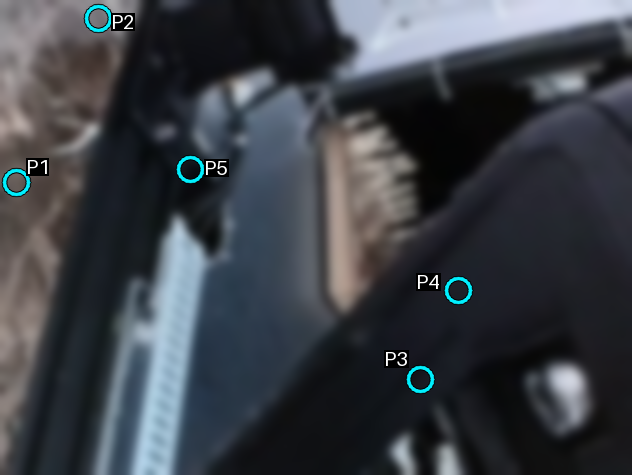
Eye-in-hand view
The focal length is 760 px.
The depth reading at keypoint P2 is 45.6 cm.
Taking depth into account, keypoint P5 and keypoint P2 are 12.2 cm apart.
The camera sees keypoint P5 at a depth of 51.8 cm.
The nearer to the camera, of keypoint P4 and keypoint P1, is keypoint P4.
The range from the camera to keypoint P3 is 6.3 cm.
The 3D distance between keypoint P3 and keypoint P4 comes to 0.8 cm.
